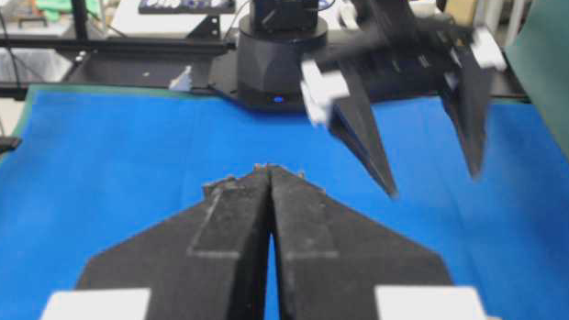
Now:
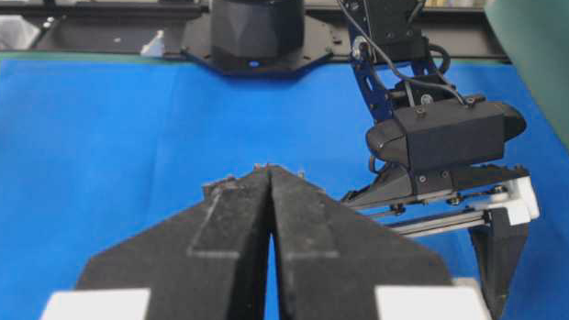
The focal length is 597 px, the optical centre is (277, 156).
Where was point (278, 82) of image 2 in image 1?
[301, 117]
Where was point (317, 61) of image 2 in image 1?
hidden
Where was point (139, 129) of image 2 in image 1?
[166, 161]
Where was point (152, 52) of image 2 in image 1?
[180, 87]
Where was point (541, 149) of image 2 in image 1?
[560, 189]
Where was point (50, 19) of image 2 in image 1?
[82, 53]
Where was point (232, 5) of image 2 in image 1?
[258, 43]
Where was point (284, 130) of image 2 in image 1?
[306, 164]
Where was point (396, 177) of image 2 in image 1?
moved
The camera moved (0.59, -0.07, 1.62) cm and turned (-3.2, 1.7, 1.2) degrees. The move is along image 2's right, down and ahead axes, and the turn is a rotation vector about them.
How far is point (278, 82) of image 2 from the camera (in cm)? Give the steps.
In image 1: (301, 117)
Lens distortion: small
Corrected for the turn = (301, 117) rotated by (3.2, -1.7, -1.2) degrees = (282, 83)
Shift in x = 282 - 278 = 4 px, too small to triangulate
Estimated depth: about 74.5 cm
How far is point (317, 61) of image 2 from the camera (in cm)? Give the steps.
In image 1: hidden, so can't triangulate
Estimated depth: about 76.7 cm
